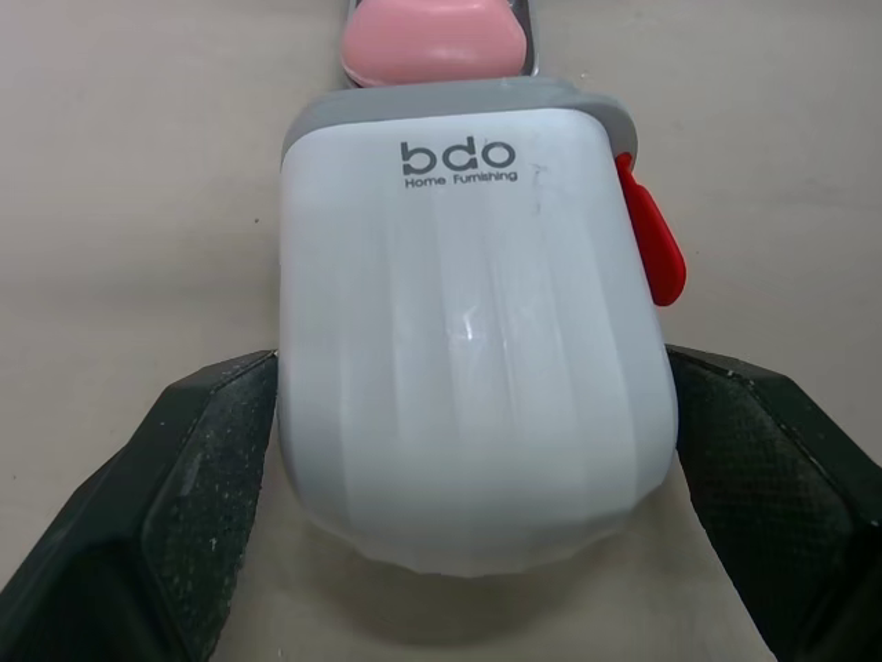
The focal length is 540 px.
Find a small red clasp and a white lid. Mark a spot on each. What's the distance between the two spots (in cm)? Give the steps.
Small red clasp: at (652, 240), depth ≈ 10.4 cm
White lid: at (469, 345), depth ≈ 7.9 cm
Gap across the image ≈ 4.1 cm
Depth gap = 10.4 − 7.9 = 2.5 cm
Distance = √(gap across the image² + depth gap²) = √(4.1² + 2.5²) = 4.8 cm
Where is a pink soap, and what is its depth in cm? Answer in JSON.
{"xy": [434, 37], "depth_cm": 13.1}
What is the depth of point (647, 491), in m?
0.077
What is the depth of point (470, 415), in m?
0.074
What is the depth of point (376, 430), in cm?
7.4
